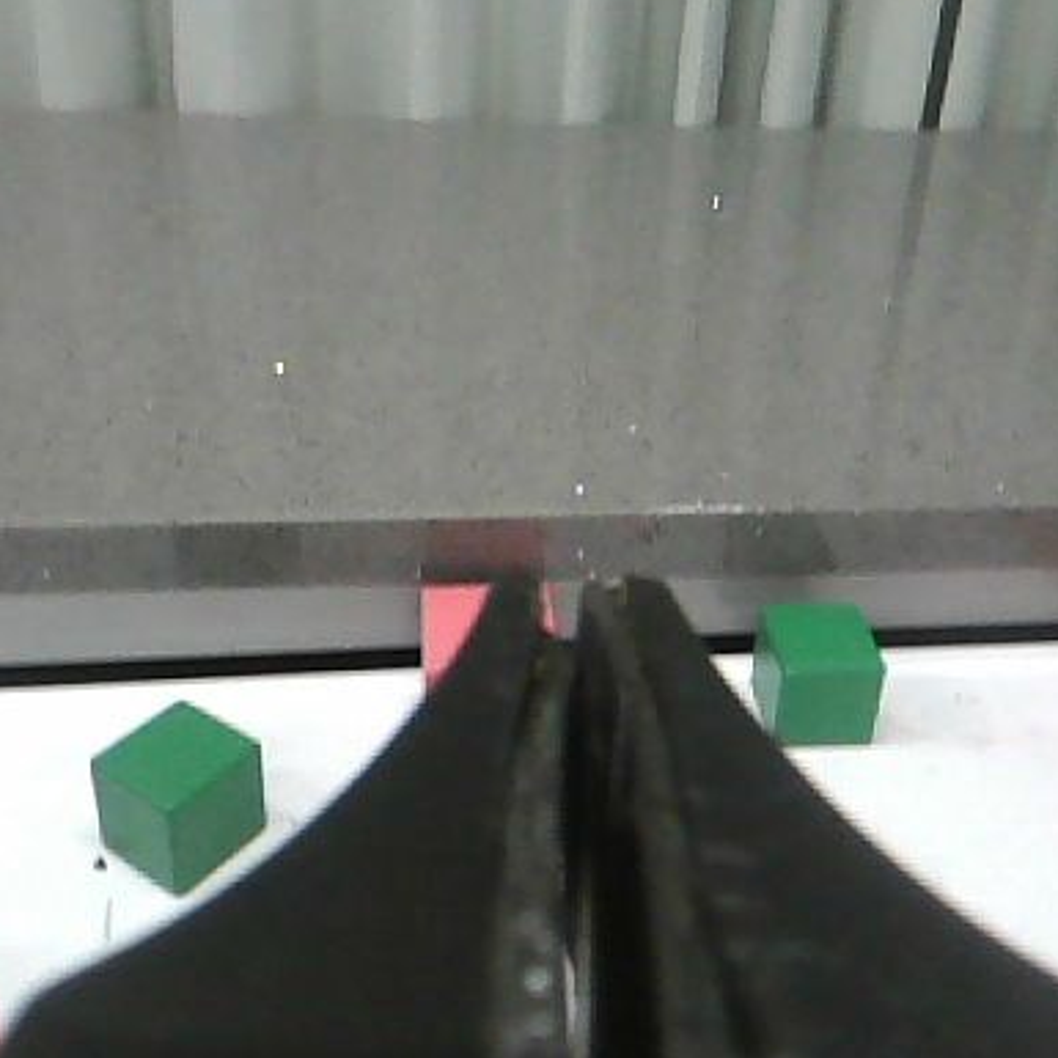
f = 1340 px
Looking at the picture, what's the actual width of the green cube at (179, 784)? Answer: About 7.0 centimeters.
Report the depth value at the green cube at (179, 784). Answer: About 53.4 centimeters.
